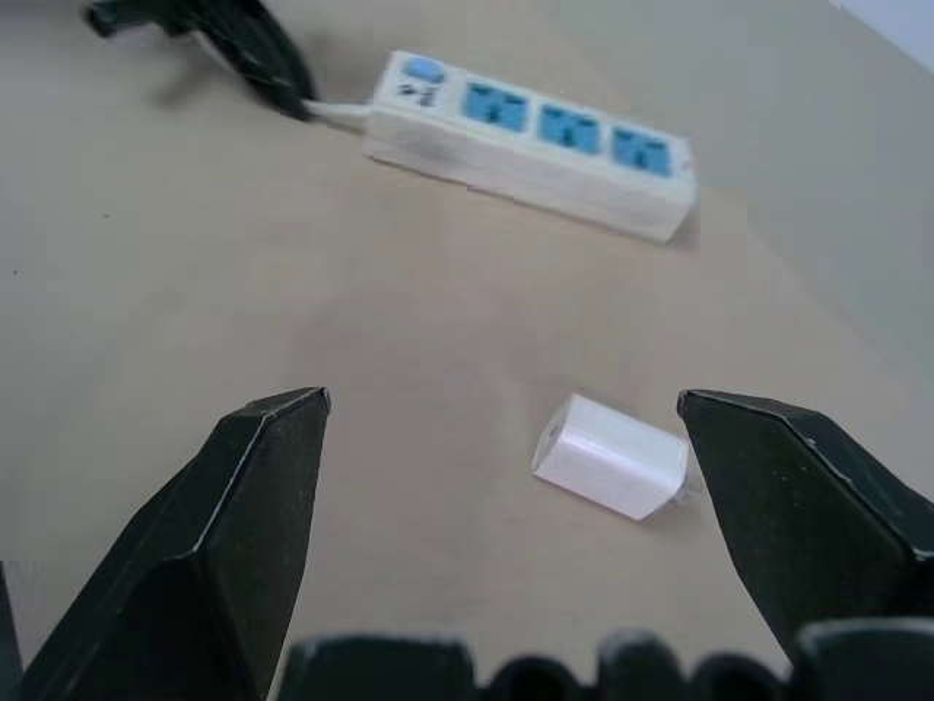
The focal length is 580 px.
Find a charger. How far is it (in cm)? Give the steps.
Position in the image: (613, 454)
Opposite edges: (594, 501), (630, 417)
Apparent size = √((630 − 594)² + (501 − 417)²) = 91 px
True size ≈ 3.5 cm
Distance from the camera = focal length × true size / apparent size = 580 × 3.5 / 91 = 22.3 cm
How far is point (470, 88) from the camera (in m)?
0.32
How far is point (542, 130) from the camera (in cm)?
31.1
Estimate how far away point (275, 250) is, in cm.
26.1
